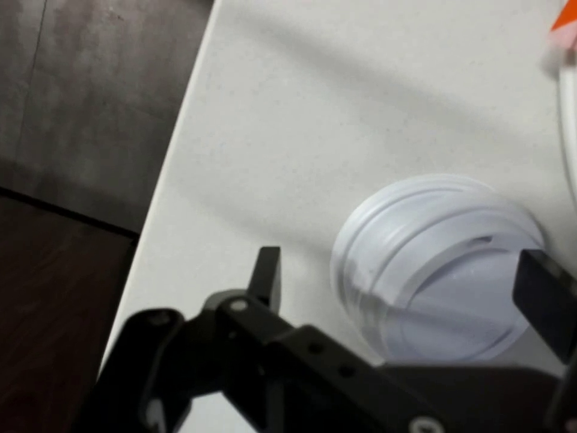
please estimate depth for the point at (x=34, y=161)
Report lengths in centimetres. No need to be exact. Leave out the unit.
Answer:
108
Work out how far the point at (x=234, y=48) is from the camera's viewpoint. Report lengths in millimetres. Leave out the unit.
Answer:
165
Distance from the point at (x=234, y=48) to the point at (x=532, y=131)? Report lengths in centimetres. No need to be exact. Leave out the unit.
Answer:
12
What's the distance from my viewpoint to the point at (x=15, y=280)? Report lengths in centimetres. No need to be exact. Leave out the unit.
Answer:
81
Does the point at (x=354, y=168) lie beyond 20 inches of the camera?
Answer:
no
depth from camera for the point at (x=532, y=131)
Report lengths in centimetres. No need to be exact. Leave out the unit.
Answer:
17
